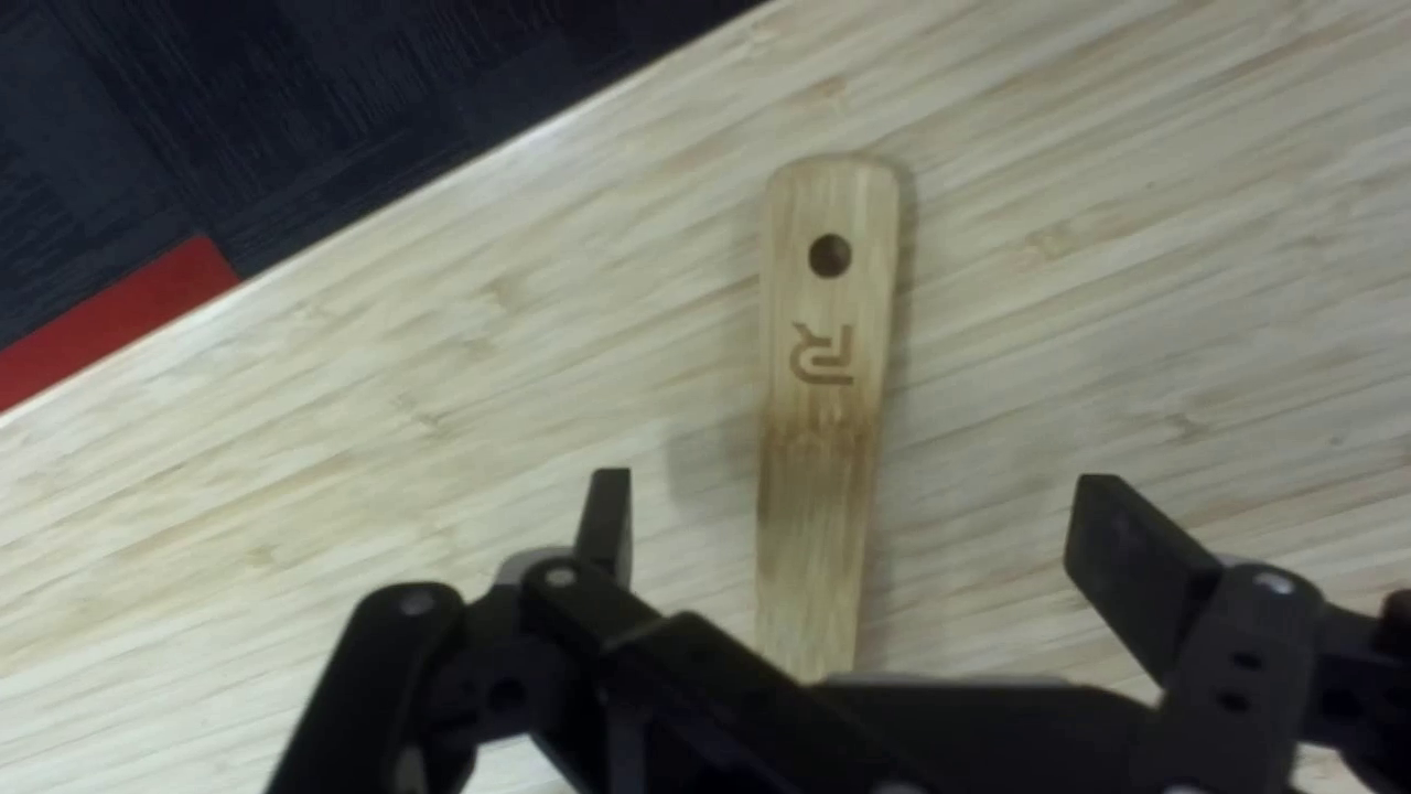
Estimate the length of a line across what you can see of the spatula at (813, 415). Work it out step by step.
Physical span ≈ 2.3 cm
Edge pixels: (761, 411), (880, 421)
Span in the image = sqrt((880 - 761)^2 + (421 - 411)^2) = 119 px
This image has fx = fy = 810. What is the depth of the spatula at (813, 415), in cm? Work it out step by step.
Distance = focal length * physical span / span in the image = 810 * 2.3 / 119 = 15.7 cm
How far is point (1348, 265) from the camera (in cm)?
15.2
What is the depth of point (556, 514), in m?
0.195
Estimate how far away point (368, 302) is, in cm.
17.2
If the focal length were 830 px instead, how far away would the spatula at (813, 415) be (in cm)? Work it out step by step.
Distance = focal length * physical span / span in the image = 830 * 2.3 / 119 = 16.0 cm
